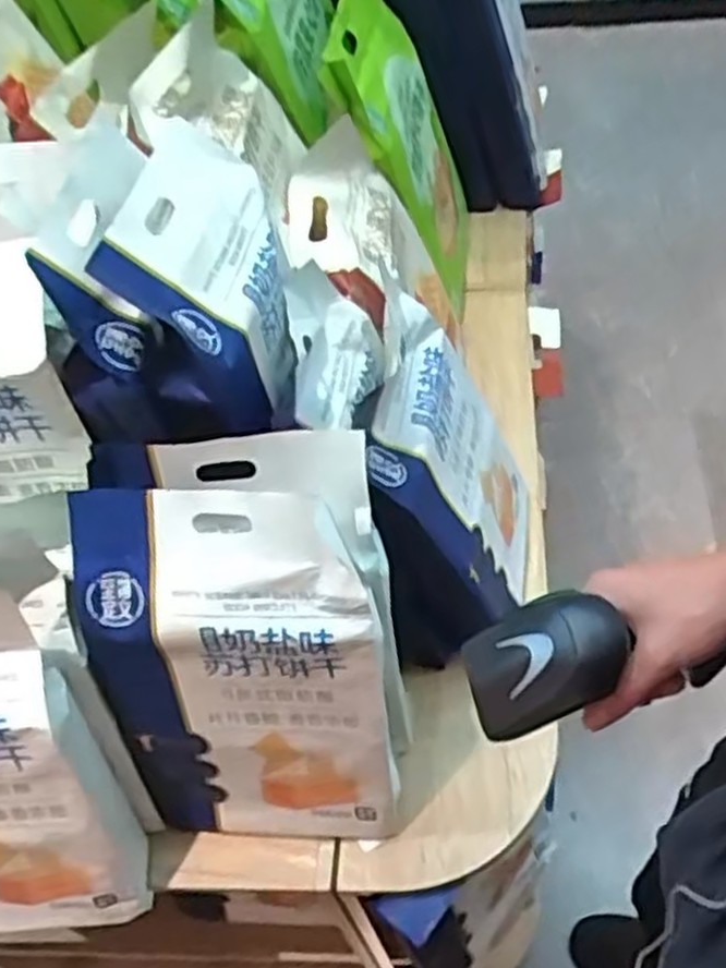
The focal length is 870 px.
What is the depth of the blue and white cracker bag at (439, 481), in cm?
81.7
